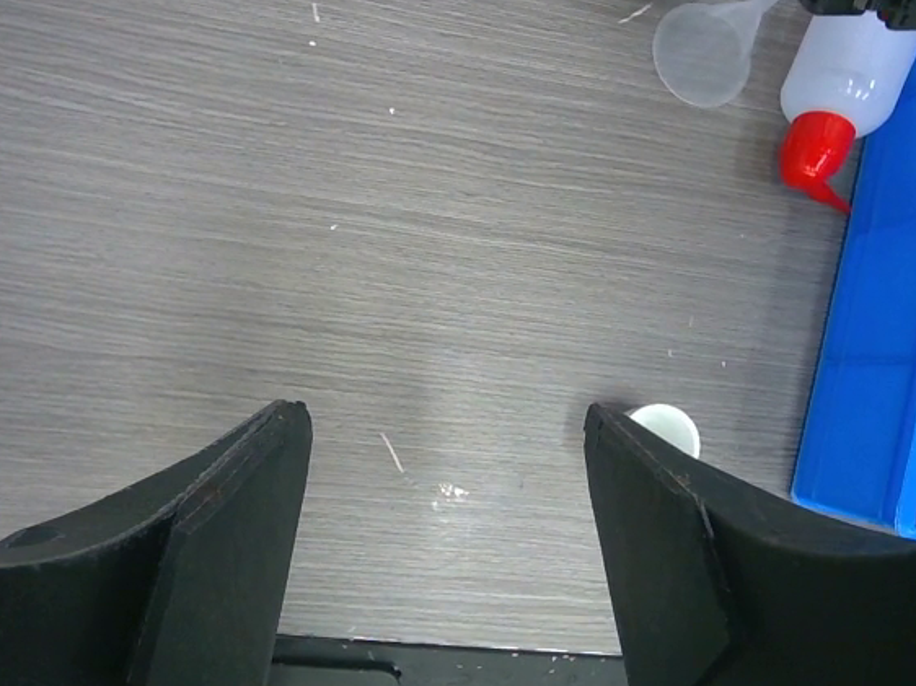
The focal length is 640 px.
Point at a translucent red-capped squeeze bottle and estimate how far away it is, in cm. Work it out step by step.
Location: (851, 65)
Edge pixels: (787, 81), (883, 121)
Apparent size = sqrt((883 - 787)^2 + (121 - 81)^2) = 104 px
Physical size: about 5.6 cm
Depth = focal length * physical size / apparent size = 640 * 5.6 / 104 = 34.5 cm
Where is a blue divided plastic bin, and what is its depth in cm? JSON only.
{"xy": [890, 435], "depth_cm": 31.7}
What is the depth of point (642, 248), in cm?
37.2
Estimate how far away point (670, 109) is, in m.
0.378
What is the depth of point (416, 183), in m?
0.353
